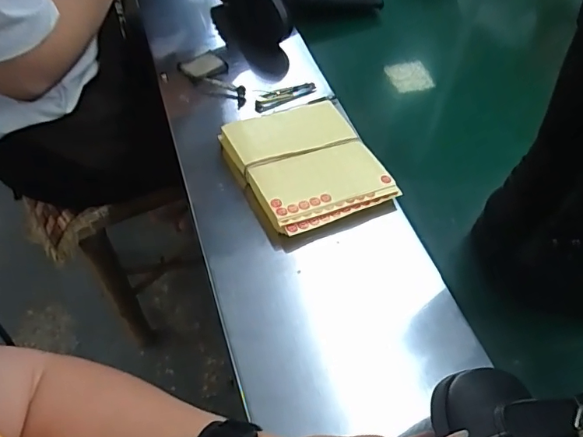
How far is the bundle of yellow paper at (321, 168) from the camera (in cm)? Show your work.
Opposite edges: (222, 128), (400, 194)
Real span: about 23.7 cm
Apparent span = sqrt((400 - 222)^2 + (194 - 128)^2) = 190 px
Focal length: about 460 px
Distance from the camera = focal length * real span / apparent span = 460 * 23.7 / 190 = 57.4 cm
